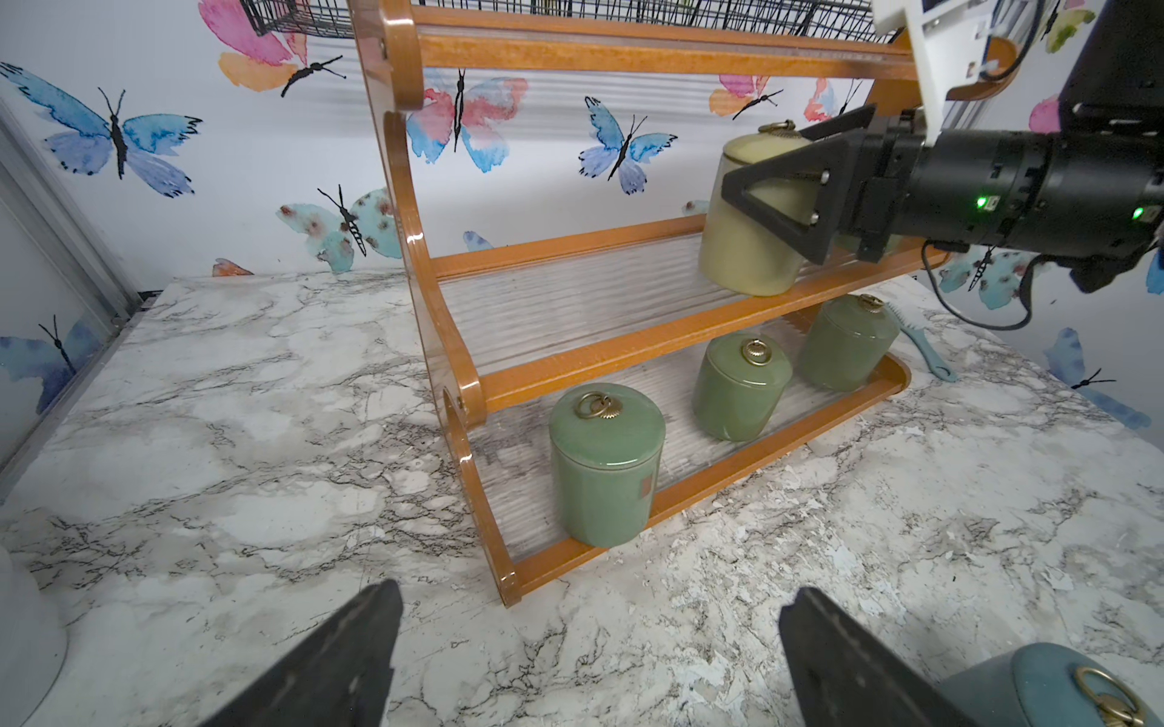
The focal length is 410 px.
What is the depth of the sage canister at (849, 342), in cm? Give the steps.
True size ≈ 7.3 cm
Edge pixels: (813, 324), (880, 358)
Size in the image = √((880 − 813)² + (358 − 324)²) = 75 px
Distance = focal length × true size ÷ size in the image = 410 × 7.3 ÷ 75 = 39.9 cm
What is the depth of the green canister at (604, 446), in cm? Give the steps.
True size ≈ 10.8 cm
Edge pixels: (590, 544), (613, 384)
Size in the image = √((613 − 590)² + (544 − 384)²) = 162 px
Distance = focal length × true size ÷ size in the image = 410 × 10.8 ÷ 162 = 27.3 cm
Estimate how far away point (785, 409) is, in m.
0.448
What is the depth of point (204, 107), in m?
0.413
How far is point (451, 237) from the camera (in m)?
0.562
